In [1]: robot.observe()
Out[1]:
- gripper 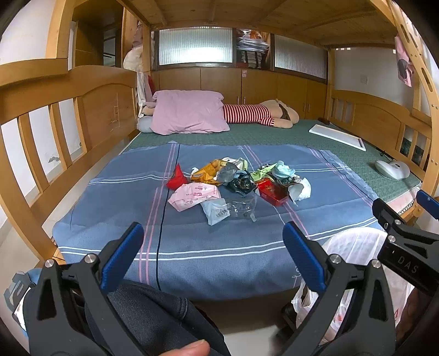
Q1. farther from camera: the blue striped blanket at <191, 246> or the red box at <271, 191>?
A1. the red box

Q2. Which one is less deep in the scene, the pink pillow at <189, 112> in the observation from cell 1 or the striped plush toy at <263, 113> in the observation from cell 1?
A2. the pink pillow

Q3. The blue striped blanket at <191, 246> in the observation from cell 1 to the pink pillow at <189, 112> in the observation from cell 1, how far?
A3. 894 millimeters

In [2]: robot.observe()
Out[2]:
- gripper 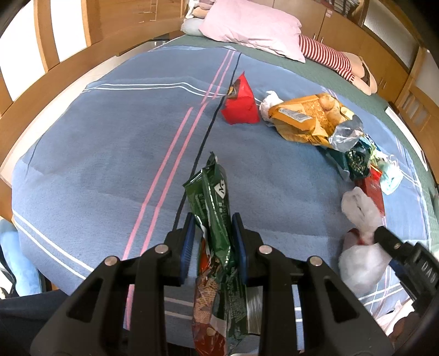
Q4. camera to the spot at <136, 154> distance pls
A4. 182 millimeters

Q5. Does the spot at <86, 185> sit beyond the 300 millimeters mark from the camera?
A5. no

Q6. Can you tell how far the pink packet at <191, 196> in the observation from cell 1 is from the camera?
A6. 401 millimeters

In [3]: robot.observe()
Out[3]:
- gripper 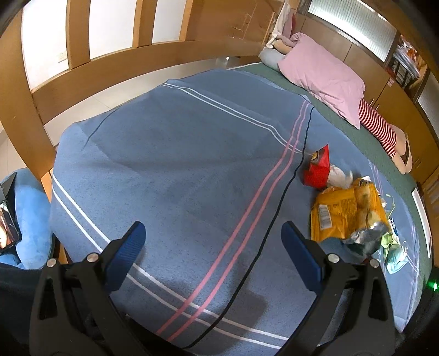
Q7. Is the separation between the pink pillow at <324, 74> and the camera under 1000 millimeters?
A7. yes

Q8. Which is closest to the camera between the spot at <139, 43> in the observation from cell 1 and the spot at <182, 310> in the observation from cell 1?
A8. the spot at <182, 310> in the observation from cell 1

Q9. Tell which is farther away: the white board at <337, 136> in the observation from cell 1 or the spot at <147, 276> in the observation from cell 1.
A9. the white board at <337, 136> in the observation from cell 1

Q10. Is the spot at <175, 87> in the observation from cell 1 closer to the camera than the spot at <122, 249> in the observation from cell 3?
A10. no

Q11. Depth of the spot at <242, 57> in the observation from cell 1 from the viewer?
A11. 1401 millimeters

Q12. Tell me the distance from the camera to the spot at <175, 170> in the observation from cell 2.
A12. 177 millimeters

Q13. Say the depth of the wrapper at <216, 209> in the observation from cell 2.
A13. 100 millimeters

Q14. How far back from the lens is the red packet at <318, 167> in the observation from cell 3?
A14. 221 millimeters

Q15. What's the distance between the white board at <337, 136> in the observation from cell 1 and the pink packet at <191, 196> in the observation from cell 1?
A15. 1305 millimeters

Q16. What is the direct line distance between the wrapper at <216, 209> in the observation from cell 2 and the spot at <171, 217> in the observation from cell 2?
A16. 67 millimeters

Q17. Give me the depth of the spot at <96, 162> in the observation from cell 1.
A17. 601 millimeters

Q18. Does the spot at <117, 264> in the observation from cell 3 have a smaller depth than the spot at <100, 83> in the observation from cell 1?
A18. yes

